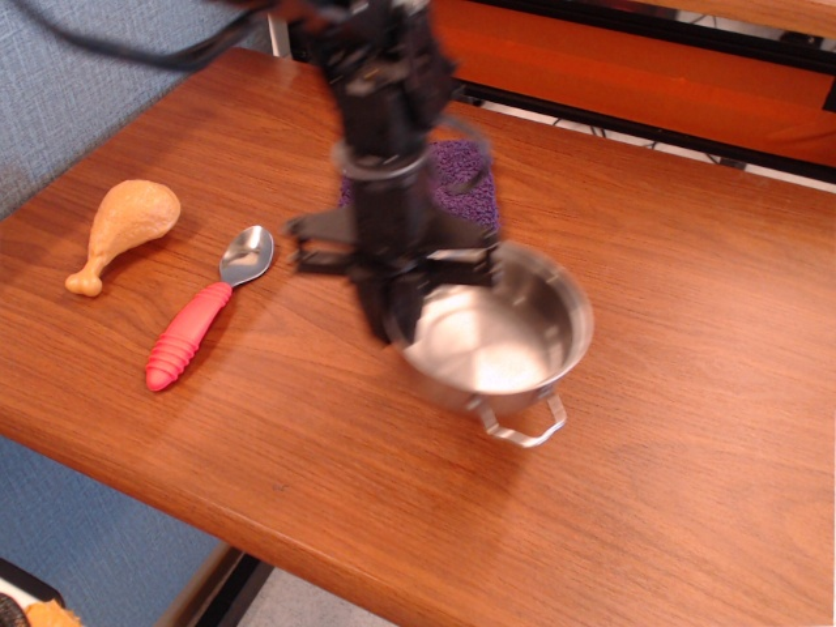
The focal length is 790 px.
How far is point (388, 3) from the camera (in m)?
0.27
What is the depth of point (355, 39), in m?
0.29
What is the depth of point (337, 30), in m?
0.27
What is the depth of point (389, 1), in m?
0.27
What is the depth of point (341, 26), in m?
0.27
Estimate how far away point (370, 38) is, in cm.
27.8
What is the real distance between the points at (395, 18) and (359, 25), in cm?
2.4
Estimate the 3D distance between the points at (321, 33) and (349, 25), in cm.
3.1
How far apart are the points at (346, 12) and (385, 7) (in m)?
0.03
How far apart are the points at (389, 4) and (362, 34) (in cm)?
1.4
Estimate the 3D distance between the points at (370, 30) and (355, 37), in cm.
1.6
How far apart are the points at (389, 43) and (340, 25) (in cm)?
2.5
